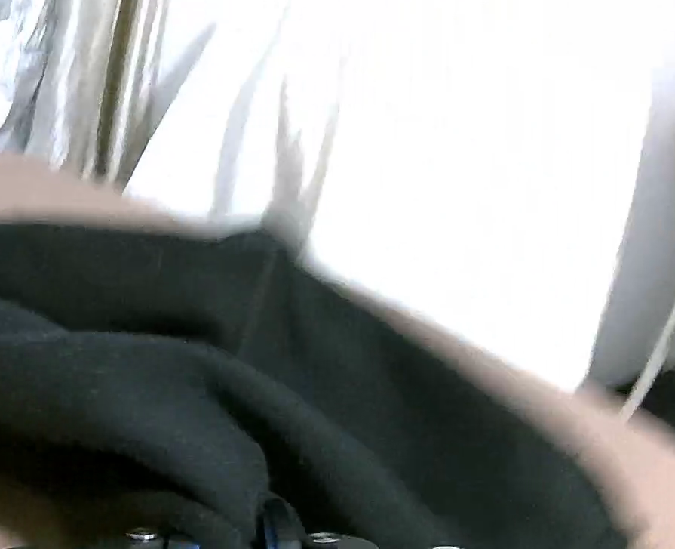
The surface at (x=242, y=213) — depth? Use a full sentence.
The camera sees the surface at (x=242, y=213) at a depth of 37.3 in.
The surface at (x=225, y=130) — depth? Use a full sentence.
The camera sees the surface at (x=225, y=130) at a depth of 37.5 in.
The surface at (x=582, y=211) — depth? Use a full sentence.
The camera sees the surface at (x=582, y=211) at a depth of 31.2 in.
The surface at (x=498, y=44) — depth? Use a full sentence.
The camera sees the surface at (x=498, y=44) at a depth of 31.5 in.
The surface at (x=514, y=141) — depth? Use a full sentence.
The camera sees the surface at (x=514, y=141) at a depth of 31.5 in.
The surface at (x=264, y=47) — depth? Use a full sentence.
The camera sees the surface at (x=264, y=47) at a depth of 36.2 in.
